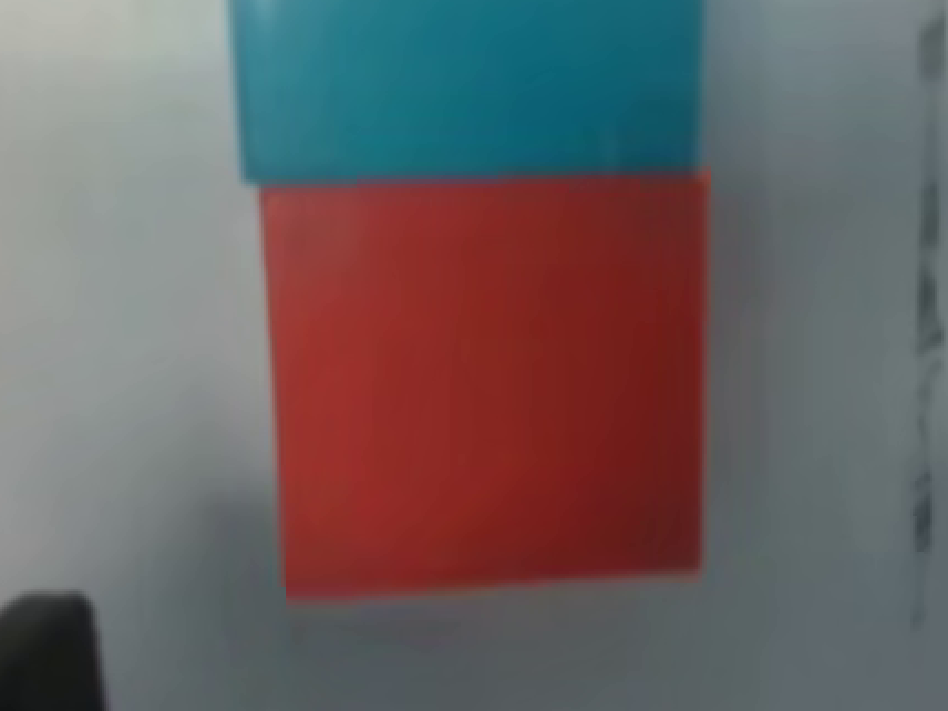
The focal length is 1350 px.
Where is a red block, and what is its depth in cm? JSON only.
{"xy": [550, 397], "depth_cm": 12.7}
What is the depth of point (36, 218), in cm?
14.8
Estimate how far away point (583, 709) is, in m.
0.170
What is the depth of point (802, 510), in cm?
16.6
